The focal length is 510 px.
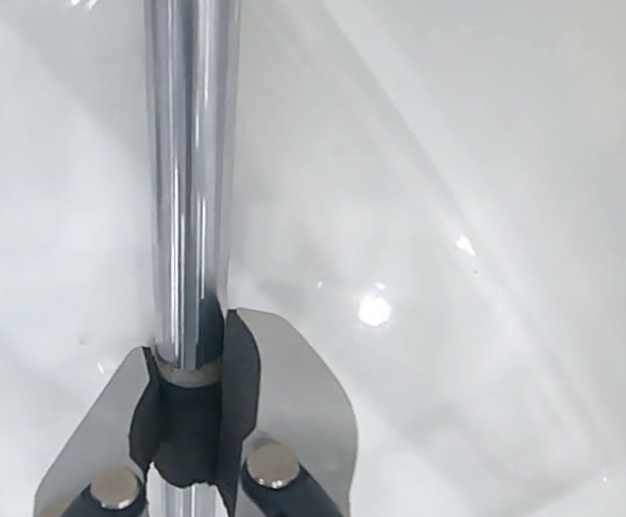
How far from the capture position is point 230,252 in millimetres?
115

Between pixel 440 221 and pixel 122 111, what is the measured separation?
0.071 metres

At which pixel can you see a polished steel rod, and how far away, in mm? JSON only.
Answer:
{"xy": [190, 84], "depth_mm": 87}

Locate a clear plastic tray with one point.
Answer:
(553, 247)

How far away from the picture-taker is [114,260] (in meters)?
0.113

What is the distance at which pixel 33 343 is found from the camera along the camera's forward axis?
11.9 centimetres

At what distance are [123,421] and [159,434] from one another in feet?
0.073

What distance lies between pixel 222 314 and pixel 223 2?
0.059 meters

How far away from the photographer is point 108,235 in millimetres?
110

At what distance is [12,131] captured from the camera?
0.322ft

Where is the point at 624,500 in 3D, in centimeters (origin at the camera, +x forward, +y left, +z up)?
(16.3, -9.6, -7.5)

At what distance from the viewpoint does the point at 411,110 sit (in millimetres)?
108

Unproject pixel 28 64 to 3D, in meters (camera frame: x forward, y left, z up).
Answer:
(0.094, 0.055, 0.038)

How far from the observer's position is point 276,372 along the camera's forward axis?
9.6 centimetres

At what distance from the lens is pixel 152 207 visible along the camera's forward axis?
0.330ft

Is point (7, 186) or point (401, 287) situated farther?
point (401, 287)

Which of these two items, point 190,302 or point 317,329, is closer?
point 190,302

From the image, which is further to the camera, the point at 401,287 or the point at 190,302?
the point at 401,287

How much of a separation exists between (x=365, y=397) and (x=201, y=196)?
7.3cm
